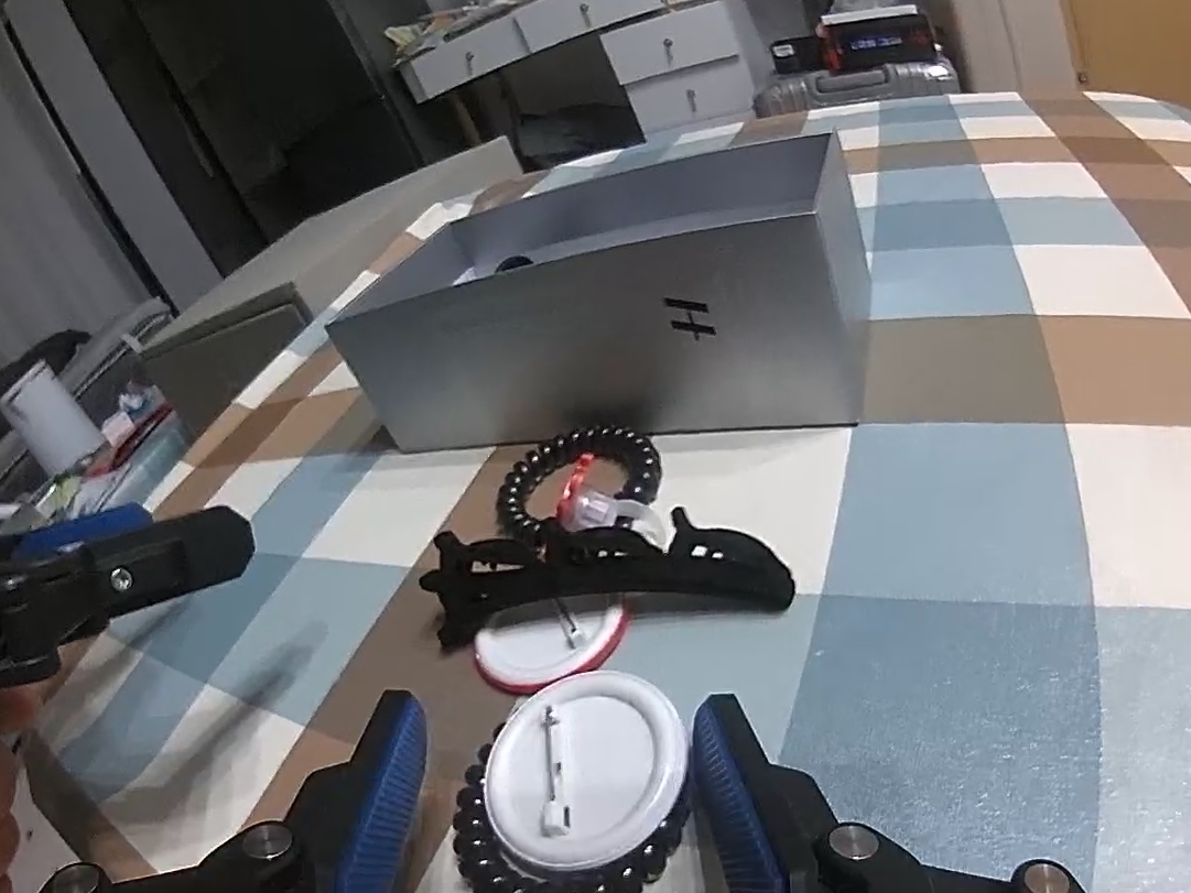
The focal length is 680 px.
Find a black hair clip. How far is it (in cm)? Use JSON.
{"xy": [476, 580], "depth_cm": 16.7}
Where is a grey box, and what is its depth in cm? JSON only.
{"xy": [703, 292], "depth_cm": 16.9}
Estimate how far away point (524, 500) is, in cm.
21.2
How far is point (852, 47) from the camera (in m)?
1.04
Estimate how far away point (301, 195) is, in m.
2.15
